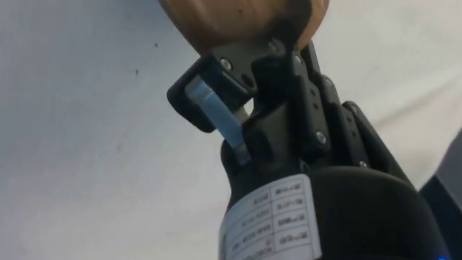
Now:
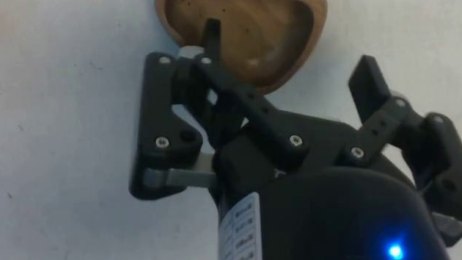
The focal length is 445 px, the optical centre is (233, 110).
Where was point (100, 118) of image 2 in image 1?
[78, 24]
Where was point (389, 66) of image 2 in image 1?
[336, 19]
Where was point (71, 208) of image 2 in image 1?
[17, 116]
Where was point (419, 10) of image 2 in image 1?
out of view
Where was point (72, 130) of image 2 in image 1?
[45, 31]
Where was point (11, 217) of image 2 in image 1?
out of view
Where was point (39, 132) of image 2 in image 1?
[9, 28]
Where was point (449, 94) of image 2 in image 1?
[370, 52]
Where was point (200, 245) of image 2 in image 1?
[135, 167]
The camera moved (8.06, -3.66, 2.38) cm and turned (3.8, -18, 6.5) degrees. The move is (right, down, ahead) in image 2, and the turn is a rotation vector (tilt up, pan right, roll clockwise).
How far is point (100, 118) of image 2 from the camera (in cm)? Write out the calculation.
Match in image 1: (78, 24)
Lens distortion: small
With the camera's turn undone = (78, 24) rotated by (-3.8, 18, -6.5) degrees = (218, 68)
Shift in x = 218 - 100 = 118 px
Pixels from centre = 218 - 233 = -15 px
Depth = (focal length * move right - pixels from centre * move ahead) / shift = (445 * 8.06 - (-15) * 2.38) / 118 = (3586.7 - (-35.7)) / 118 = 3622.4 / 118 = 30.7 cm
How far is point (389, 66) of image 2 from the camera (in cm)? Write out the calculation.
Match in image 1: (336, 19)
Lens distortion: small
With the camera's turn undone = (336, 19) rotated by (-3.8, 18, -6.5) degrees = (486, 19)
Shift in x = 486 - 389 = 97 px
Pixels from centre = 486 - 233 = 253 px
Depth = (focal length * move right - pixels from centre * move ahead) / shift = (445 * 8.06 - 253 * 2.38) / 97 = (3586.7 - 602.14) / 97 = 2984.56 / 97 = 30.8 cm
